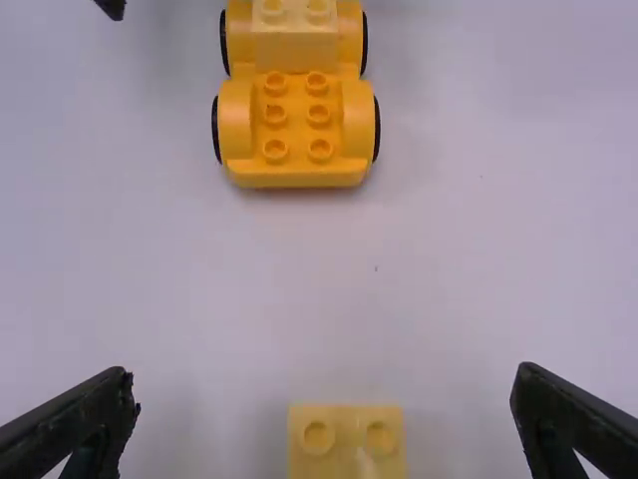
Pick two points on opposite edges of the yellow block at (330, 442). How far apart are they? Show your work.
True size ≈ 3.1 cm
Edge pixels: (288, 442), (405, 442)
Apparent size = 405 - 288 = 117 px
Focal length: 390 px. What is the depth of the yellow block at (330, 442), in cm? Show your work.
Depth = focal length × true size / apparent size = 390 × 3.1 / 117 = 10.3 cm
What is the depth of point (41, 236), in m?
0.14
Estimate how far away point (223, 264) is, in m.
0.14
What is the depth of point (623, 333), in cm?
13.9
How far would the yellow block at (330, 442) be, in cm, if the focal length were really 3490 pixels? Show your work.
Depth = focal length × true size / apparent size = 3490 × 3.1 / 117 = 92.5 cm
